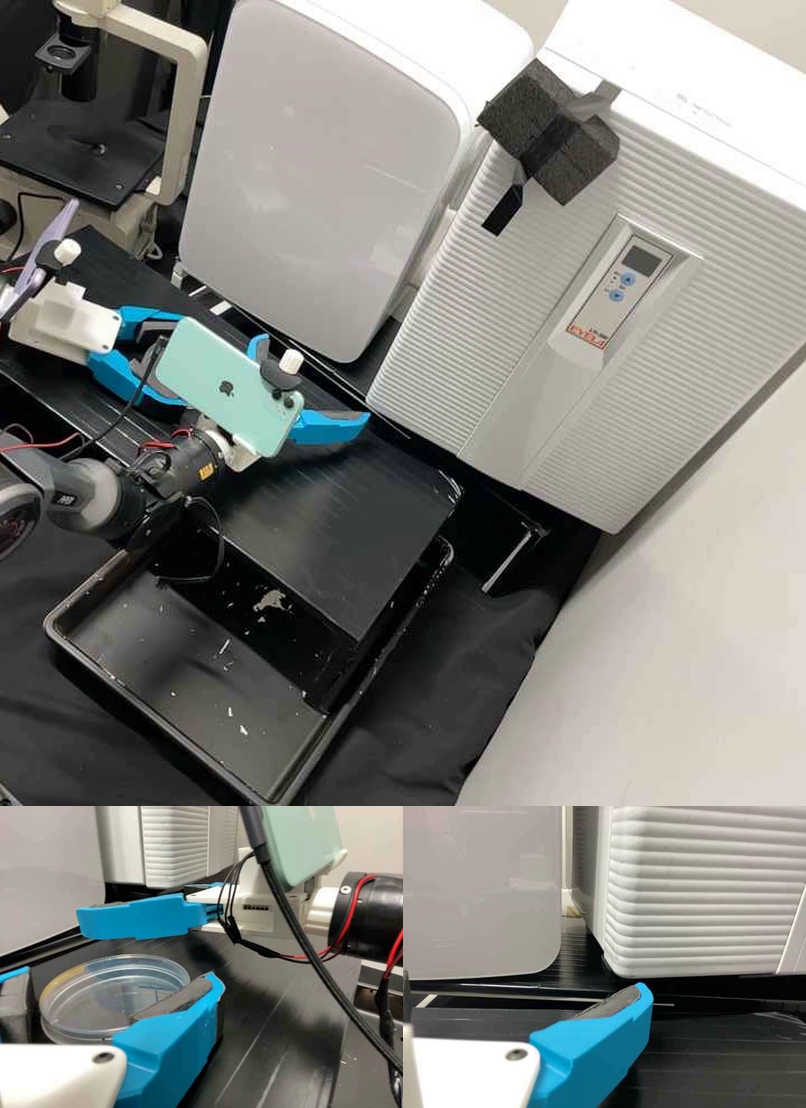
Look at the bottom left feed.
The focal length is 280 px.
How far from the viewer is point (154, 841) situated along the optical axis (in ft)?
1.58

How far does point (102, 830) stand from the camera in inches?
19.14

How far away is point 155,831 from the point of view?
0.47 metres
